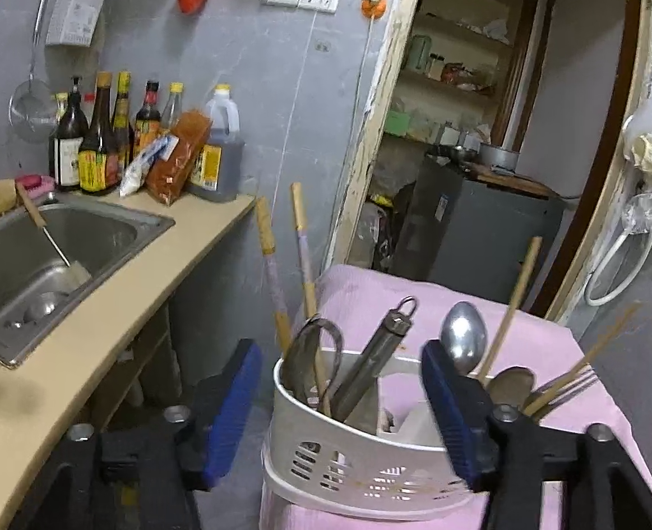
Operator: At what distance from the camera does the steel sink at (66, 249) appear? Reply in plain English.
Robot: It's roughly 57.8 cm from the lens.
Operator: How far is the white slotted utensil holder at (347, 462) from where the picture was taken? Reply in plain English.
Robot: Its depth is about 18.9 cm.
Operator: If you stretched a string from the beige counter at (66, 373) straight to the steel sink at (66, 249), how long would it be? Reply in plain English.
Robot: Just about 45.0 cm.
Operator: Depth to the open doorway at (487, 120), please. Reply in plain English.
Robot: It's roughly 182.3 cm from the lens.
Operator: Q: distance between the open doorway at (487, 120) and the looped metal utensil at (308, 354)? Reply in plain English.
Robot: Around 213.1 cm.
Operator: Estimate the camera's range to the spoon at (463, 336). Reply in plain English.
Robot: Looks like 23.5 cm.
